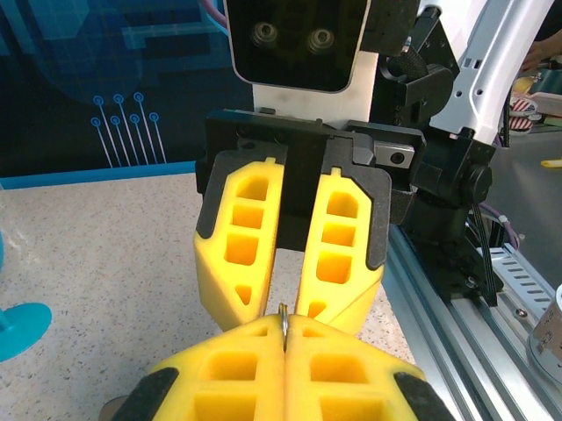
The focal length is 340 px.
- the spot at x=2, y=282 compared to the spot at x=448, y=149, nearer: spot at x=448, y=149
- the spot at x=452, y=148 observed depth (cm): 34.3
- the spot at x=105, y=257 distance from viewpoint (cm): 45.3
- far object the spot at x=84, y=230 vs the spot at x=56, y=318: spot at x=84, y=230
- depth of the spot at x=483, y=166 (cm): 34.5
